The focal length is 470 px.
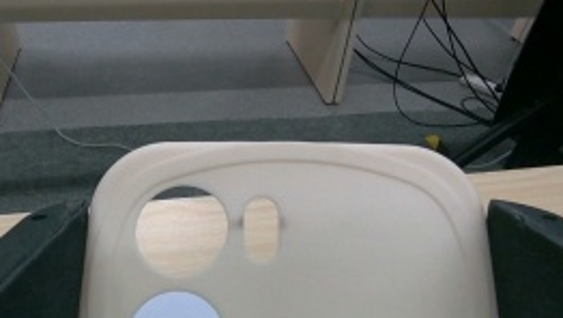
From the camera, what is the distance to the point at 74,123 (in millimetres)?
1509

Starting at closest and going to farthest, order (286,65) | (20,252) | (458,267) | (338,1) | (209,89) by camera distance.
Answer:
(20,252), (458,267), (338,1), (209,89), (286,65)

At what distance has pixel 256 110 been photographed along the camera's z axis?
1.688m

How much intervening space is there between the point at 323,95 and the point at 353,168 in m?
1.719

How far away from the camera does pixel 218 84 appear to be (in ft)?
5.919

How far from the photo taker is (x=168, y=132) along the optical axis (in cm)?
153.3

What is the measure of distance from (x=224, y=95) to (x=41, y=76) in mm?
694

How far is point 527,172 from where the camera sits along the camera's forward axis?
460mm

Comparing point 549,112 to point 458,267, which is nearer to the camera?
point 458,267

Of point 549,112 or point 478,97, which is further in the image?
point 478,97

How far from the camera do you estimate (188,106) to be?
1.667 meters

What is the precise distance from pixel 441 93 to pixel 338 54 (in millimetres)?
503

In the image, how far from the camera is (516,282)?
88 mm

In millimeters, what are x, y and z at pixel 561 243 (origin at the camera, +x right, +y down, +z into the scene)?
(46, 14, 79)

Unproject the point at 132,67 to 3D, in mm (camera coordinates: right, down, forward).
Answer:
(-593, -360, 1834)

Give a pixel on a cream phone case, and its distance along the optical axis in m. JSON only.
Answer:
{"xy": [297, 297], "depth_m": 0.090}

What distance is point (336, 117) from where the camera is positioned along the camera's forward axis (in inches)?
66.97

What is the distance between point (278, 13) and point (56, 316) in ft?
5.068
